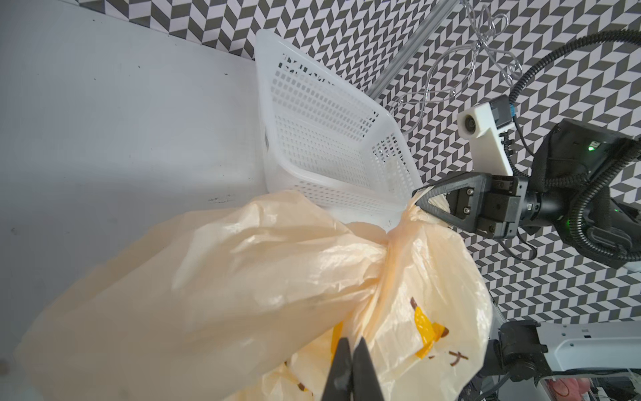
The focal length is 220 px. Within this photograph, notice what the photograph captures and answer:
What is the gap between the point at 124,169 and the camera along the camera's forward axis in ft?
0.851

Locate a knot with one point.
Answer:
(391,240)

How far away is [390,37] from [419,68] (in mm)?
137

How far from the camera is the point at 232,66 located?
1.432 feet

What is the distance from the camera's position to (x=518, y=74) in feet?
1.868

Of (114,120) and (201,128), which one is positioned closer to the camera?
(114,120)

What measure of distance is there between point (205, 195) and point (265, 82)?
169 millimetres

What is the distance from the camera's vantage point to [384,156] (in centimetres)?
56.2

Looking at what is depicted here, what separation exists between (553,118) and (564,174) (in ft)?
1.467

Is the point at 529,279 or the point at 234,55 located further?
the point at 529,279

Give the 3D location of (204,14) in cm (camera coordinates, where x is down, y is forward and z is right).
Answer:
(-32.6, 39.7, -23.2)

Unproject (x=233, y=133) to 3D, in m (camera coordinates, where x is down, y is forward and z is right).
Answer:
(-0.121, 0.374, -0.170)

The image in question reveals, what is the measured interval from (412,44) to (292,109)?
485 mm

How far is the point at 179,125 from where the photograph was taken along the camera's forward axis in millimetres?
323

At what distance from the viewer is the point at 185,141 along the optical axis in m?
0.318

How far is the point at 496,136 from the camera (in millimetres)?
249

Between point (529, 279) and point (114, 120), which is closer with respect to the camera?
point (114, 120)

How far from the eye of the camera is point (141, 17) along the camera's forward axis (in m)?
0.358
